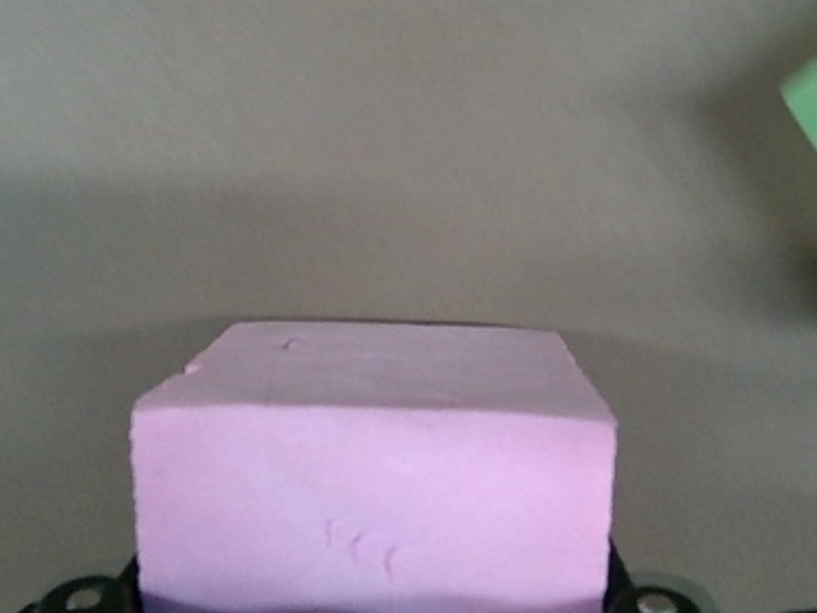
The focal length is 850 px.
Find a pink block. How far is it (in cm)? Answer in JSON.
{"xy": [376, 498], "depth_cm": 10.6}
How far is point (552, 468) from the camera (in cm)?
10.6
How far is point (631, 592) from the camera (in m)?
0.115
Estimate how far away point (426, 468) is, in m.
0.105
